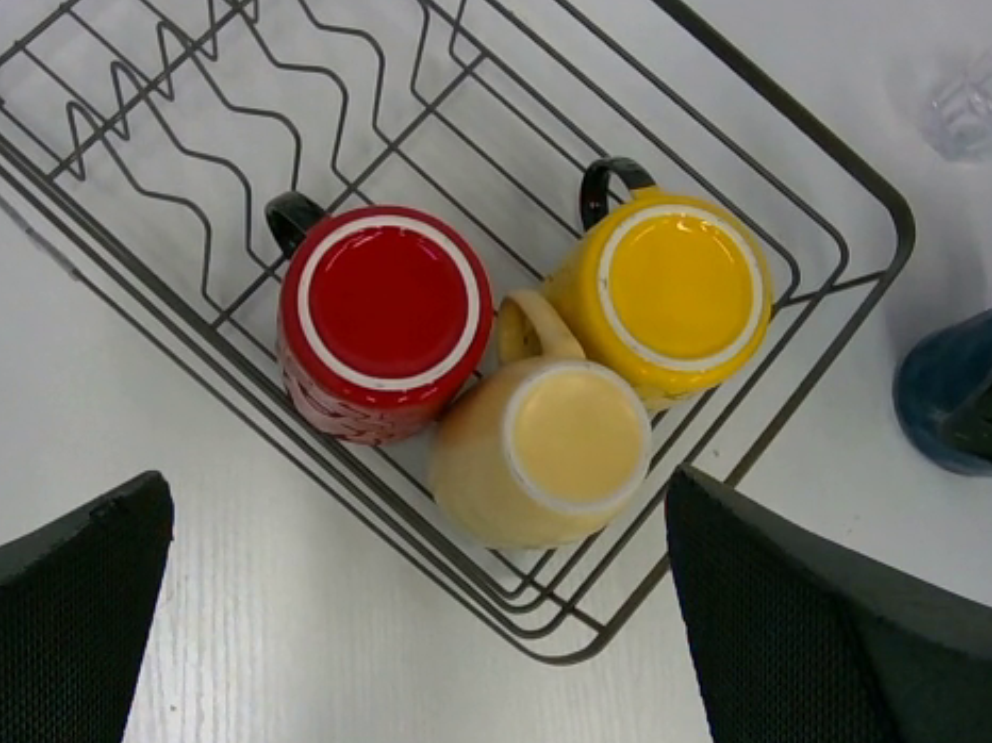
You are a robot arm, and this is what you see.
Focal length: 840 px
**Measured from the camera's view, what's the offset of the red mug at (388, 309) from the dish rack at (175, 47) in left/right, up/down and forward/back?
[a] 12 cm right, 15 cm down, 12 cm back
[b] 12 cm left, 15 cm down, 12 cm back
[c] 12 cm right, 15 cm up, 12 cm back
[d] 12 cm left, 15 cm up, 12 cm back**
a

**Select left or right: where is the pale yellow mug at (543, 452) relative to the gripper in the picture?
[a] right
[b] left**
a

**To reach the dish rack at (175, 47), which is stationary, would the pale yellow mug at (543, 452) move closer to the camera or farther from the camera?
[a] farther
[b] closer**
a

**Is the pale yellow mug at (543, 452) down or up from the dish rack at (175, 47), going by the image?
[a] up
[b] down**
b

